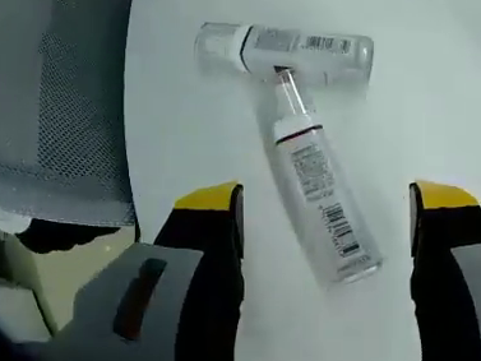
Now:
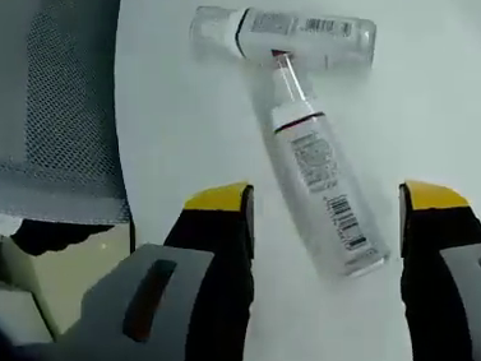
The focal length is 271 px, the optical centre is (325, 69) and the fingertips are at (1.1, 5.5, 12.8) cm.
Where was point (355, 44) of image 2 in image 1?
[353, 60]
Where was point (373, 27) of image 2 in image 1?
[371, 44]
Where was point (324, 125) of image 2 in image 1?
[322, 138]
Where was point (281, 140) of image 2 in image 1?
[282, 152]
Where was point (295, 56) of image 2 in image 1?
[296, 72]
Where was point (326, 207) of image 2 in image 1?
[321, 215]
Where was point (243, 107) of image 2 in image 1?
[246, 120]
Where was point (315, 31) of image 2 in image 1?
[316, 48]
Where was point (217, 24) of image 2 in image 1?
[221, 40]
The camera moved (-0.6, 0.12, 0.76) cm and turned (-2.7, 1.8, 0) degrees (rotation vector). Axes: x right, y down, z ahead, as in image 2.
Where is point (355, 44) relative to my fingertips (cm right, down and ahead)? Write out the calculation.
Same point in image 1: (353, 60)
Lens distortion: small
With the camera's turn undone = (353, 60) rotated by (2.7, -1.8, 0) degrees = (344, 47)
Disparity in x = 344 - 355 = -11 px
Pixels from centre = 344 - 325 = 19 px
Depth = (focal length × move right - pixels from centre × move ahead) / disparity = (271 × (-0.6) - 19 × 0.76) / (-11) = (-162.6 - 14.44) / (-11) = -177.04 / (-11) = 16.1 cm
Right of the camera = (x - centre x) × depth / focal length = (355 - 325) × 16.1 / 271 = 1.8 cm
Down from the camera = (y - centre y) × depth / focal length = (44 - 69) × 16.1 / 271 = -1.5 cm
Offset = (right, down, depth) - fingertips = (1.8, -1.5, 16.1) - (1.1, 5.5, 12.8) = (0.7, -7.0, 3.3) cm
Between the fingers? no
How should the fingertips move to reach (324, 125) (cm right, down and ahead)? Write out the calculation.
Same point in image 1: (322, 138)
Lens distortion: too large to triangulate
Estimated depth ≈ 13.9 cm
Right of the camera = (x - centre x) × depth / focal length = (324 - 325) × 13.9 / 271 = -0.1 cm
Down from the camera = (y - centre y) × depth / focal length = (125 - 69) × 13.9 / 271 = 2.9 cm
Offset = (right, down, depth) - fingertips = (-0.1, 2.9, 13.9) - (1.1, 5.5, 12.8) = (-1.2, -2.6, 1.1) cm
Between the fingers? no
